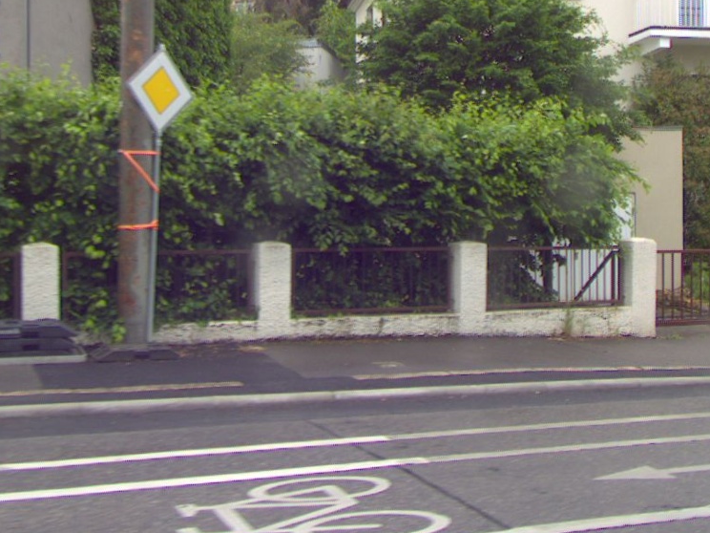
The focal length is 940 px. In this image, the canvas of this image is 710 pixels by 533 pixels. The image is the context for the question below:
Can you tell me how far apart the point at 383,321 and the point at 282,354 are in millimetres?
1308

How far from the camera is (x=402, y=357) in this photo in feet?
29.4

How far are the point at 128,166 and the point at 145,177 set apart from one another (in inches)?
10.5

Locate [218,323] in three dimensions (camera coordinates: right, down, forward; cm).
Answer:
(-143, 56, 974)

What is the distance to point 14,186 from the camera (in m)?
9.74

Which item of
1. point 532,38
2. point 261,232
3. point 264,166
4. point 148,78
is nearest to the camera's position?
point 148,78

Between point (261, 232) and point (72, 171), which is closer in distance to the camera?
point (72, 171)

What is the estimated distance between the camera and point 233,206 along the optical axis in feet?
32.9

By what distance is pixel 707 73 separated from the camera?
68.5 ft

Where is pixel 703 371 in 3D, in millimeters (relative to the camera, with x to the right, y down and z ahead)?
(3296, 944, 9242)

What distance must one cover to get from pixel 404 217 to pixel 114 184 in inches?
136

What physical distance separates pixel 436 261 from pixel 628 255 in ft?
8.11

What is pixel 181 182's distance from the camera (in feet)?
31.4

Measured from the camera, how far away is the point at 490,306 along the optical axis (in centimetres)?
1117

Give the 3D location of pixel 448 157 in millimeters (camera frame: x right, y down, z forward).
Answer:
(1044, -1204, 10768)

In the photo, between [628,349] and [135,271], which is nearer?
[135,271]

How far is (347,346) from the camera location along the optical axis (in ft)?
33.1

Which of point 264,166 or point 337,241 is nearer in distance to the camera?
point 264,166

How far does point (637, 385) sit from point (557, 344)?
2.50m

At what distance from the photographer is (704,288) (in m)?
17.3

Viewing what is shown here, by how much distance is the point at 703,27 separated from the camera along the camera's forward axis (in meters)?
19.7

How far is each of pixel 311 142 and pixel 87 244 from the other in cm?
259

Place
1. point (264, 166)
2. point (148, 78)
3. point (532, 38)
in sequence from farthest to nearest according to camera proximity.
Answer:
point (532, 38) → point (264, 166) → point (148, 78)
